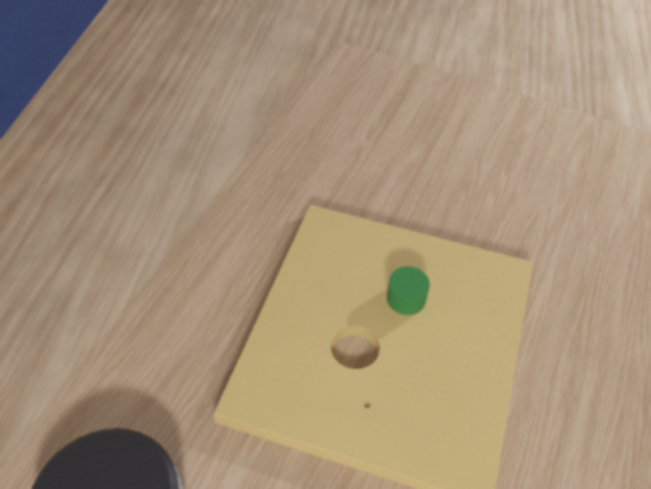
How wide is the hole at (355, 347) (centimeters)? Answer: about 3.4 centimetres
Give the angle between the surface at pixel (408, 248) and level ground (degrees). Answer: about 0°
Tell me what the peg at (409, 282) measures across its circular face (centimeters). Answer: about 2.9 centimetres
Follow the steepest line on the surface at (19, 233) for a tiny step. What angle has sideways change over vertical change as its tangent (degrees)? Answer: about 90°
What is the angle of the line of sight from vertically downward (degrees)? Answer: about 39°
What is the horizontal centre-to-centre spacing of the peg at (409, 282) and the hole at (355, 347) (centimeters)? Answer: about 5.6 centimetres
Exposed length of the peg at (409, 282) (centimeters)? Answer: about 2.0 centimetres
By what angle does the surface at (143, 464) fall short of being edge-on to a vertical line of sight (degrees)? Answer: about 90°
